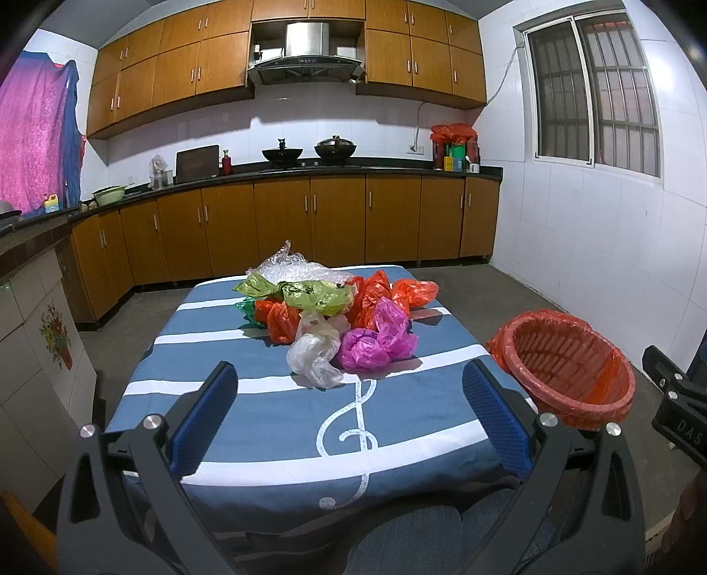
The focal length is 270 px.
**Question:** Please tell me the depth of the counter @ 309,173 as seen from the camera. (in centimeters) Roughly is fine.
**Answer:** 166

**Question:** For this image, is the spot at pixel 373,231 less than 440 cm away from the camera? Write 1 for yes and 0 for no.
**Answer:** 1

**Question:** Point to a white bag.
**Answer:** 315,356

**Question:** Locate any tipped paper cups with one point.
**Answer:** Not in this picture.

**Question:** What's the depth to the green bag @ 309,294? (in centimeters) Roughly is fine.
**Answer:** 39

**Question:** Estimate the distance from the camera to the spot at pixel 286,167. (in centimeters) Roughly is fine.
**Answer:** 185

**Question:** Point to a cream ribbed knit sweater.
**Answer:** Can't see any cream ribbed knit sweater.

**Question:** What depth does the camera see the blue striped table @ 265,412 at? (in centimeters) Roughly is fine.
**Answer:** 28

